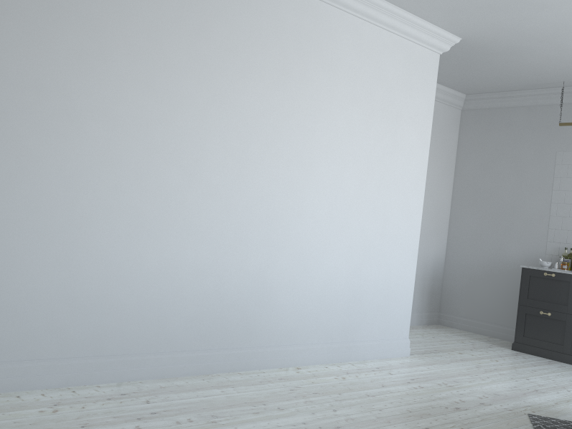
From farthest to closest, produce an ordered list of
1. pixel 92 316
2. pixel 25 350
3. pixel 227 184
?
pixel 227 184, pixel 92 316, pixel 25 350

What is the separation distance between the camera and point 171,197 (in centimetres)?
461

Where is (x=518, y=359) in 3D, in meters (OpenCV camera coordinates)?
(2.61, 1.63, 7.18)

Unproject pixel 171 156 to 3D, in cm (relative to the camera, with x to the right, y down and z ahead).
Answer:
(-83, -42, 459)

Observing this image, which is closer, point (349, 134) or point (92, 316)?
point (92, 316)

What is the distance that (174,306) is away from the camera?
15.4 feet

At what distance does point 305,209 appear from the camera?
5501 mm

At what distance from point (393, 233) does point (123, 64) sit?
3.21 meters

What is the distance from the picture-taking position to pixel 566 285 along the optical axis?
7339 mm

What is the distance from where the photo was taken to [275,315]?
536 centimetres

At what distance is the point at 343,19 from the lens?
18.5 ft

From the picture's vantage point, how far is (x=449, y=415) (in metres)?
4.56

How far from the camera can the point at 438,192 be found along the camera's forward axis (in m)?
9.08

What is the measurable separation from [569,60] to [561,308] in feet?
9.19

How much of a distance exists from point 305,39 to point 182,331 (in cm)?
260

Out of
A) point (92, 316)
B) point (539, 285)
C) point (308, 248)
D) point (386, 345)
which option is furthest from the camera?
point (539, 285)

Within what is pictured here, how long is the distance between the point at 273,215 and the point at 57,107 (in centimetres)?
195

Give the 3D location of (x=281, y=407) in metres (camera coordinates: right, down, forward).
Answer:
(-0.03, 1.29, 4.28)

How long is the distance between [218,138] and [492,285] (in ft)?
17.5

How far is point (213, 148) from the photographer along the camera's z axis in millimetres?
4822

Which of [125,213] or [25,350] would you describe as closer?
[25,350]

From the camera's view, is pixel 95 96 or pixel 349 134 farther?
pixel 349 134

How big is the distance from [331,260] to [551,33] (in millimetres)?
3096
